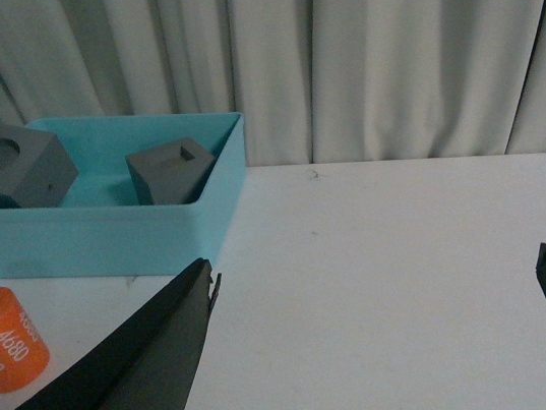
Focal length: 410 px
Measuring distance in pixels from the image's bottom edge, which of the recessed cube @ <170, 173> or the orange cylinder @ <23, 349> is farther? the recessed cube
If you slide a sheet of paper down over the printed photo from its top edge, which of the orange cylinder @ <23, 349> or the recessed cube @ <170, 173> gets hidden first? the recessed cube
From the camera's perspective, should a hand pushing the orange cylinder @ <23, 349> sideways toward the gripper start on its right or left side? left
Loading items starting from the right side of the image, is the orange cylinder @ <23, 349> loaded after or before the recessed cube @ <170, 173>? after
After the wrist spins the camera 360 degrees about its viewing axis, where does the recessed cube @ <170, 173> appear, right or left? left
